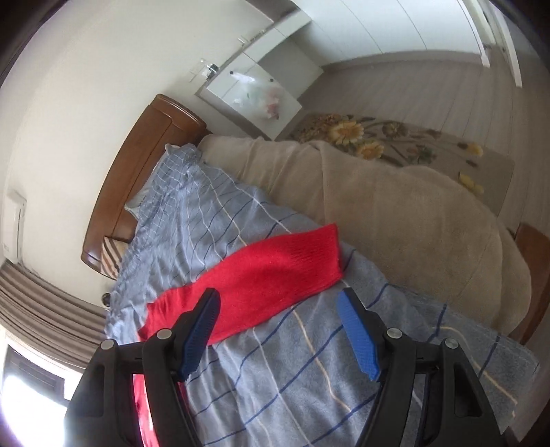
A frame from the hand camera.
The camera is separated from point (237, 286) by 0.246 m.
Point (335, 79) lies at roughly 1.540 m from the camera.
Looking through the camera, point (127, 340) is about 0.689 m away.
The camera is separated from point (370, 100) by 1.070 m.
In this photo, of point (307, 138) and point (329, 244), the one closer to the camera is point (329, 244).
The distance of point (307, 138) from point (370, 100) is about 0.527 m.
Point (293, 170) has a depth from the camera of 0.350 m.
